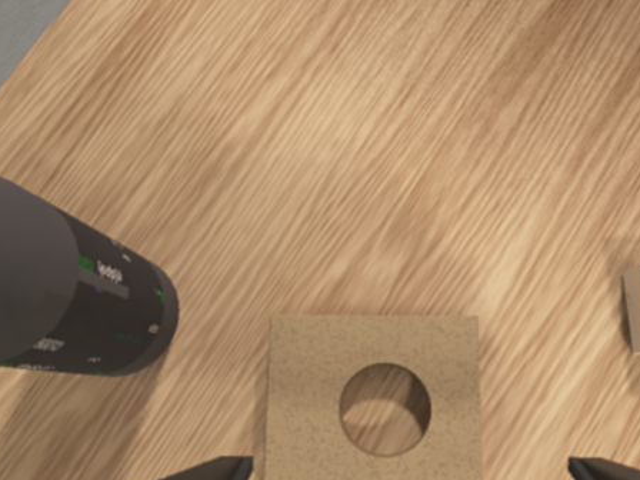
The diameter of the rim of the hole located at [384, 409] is 3.2 cm.
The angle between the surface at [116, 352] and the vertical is 0°.
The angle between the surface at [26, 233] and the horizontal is 66°.
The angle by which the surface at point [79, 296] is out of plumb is 1°.
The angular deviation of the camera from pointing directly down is 18°.
